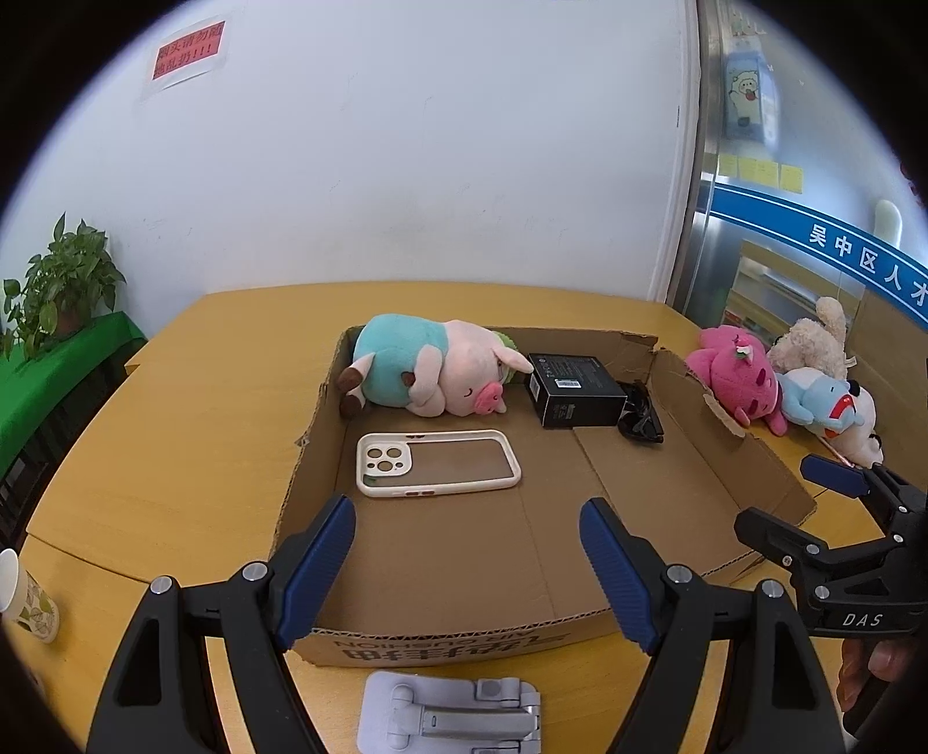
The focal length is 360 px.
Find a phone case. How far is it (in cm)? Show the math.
Location: (398, 464)
Edge pixels: (356, 466), (517, 460)
Apparent span = sqrt((517 - 356)^2 + (466 - 460)^2) = 161 px
Physical span ≈ 15.5 cm
Distance = focal length * physical span / apparent span = 360 * 15.5 / 161 = 34.7 cm
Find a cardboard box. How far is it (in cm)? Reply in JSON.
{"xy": [572, 391], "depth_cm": 38.7}
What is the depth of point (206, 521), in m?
0.25
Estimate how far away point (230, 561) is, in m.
0.22
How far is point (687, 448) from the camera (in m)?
0.39
